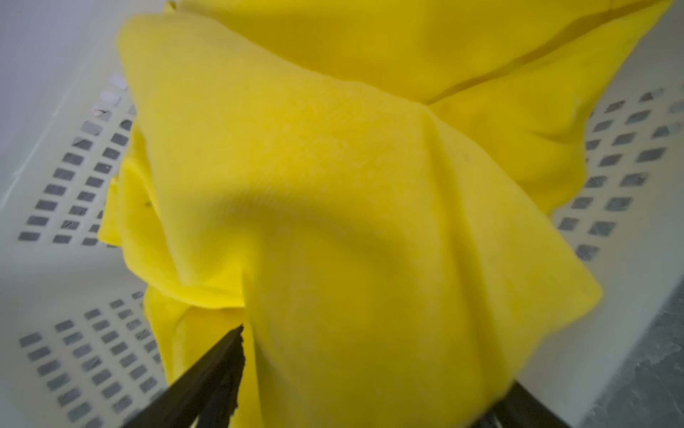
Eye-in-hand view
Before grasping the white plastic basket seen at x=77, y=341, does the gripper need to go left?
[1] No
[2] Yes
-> 2
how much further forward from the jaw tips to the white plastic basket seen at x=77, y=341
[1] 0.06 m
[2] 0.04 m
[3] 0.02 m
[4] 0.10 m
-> 2
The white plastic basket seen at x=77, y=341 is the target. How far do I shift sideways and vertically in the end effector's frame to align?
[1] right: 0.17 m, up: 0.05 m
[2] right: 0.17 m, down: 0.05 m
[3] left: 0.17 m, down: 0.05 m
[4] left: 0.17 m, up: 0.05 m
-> 3
